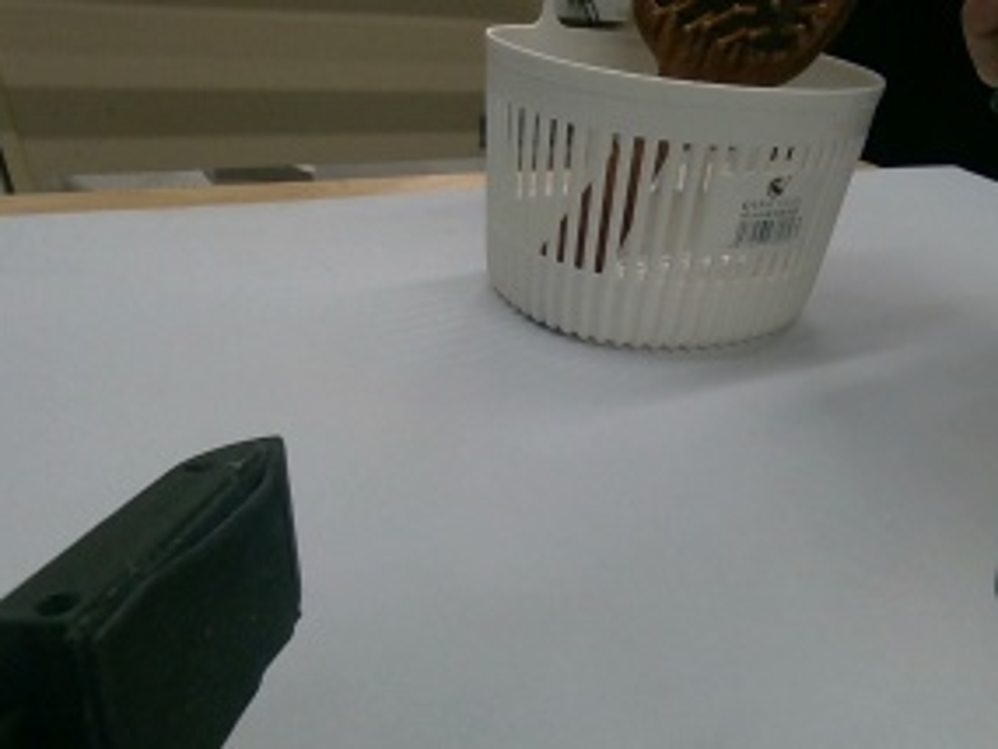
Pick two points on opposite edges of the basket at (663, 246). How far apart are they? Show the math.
Actual span ≈ 14.0 cm
Opposite edges: (488, 155), (835, 224)
Span in pixels = √((835 − 488)² + (224 − 155)²) = 354 px
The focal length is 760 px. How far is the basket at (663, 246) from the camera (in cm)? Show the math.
Distance = focal length × actual span / span in pixels = 760 × 14.0 / 354 = 30.1 cm
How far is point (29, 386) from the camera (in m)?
0.24
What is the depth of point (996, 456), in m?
0.27
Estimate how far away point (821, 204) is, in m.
0.29
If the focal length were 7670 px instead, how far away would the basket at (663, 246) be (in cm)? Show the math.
Distance = focal length × actual span / span in pixels = 7670 × 14.0 / 354 = 303.3 cm
